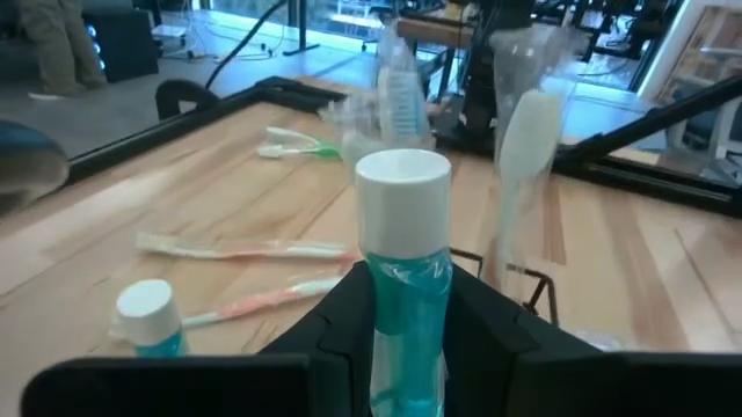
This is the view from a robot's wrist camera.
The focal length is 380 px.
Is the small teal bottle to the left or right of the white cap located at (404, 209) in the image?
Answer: Left
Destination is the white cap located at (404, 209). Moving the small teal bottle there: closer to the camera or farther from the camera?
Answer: Closer
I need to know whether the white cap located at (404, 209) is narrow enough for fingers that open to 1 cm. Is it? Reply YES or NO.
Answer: NO
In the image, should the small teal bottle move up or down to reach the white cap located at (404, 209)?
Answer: Up
